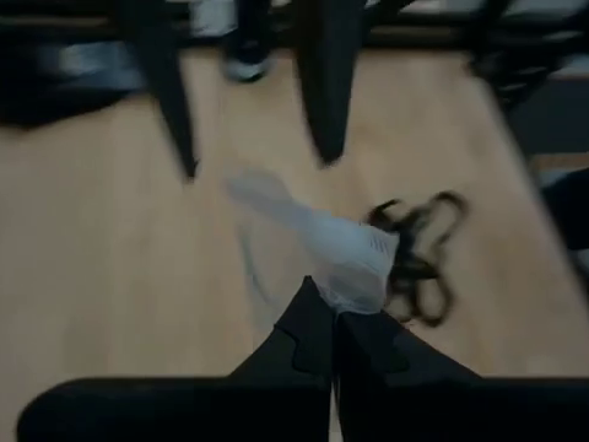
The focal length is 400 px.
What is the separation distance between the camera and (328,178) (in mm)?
502

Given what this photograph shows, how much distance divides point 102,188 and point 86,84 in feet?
0.461

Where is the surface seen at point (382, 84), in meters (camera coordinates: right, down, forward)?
(0.131, -0.205, 0.596)

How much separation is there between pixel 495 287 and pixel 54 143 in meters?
0.547

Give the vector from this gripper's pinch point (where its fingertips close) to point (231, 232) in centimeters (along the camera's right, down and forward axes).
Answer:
(-8.1, -0.7, 33.7)

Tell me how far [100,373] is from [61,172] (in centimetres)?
22.7

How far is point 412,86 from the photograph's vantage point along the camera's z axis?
0.606 metres

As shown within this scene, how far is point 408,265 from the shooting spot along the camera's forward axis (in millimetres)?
448

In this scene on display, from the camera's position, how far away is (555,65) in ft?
2.394

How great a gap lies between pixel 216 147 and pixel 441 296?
0.321 m

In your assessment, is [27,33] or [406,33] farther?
[406,33]

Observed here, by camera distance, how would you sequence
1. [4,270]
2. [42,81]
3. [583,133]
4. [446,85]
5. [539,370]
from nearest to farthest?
[4,270], [539,370], [42,81], [446,85], [583,133]

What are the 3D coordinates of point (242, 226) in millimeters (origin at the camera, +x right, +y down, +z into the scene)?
(-59, 6, 452)

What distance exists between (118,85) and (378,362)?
523mm

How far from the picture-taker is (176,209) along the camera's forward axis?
1.467 feet

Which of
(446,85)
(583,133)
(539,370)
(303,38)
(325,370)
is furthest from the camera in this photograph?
(583,133)

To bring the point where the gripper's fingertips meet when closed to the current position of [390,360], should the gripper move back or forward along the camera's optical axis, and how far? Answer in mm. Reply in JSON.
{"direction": "back", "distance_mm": 47}

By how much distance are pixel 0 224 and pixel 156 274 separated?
169 millimetres

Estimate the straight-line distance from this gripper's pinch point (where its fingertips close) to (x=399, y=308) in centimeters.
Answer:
35.1

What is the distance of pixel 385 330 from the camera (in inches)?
2.87

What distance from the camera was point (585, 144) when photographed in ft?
5.460

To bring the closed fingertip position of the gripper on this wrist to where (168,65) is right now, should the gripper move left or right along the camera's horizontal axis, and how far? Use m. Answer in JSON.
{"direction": "left", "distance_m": 0.044}

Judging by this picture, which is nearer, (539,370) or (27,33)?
(539,370)

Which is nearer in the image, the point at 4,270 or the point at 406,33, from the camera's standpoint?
the point at 4,270

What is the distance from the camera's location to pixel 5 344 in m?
0.358

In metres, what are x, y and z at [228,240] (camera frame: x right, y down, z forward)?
(-0.073, 0.021, 0.442)

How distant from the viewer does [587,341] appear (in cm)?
46.1
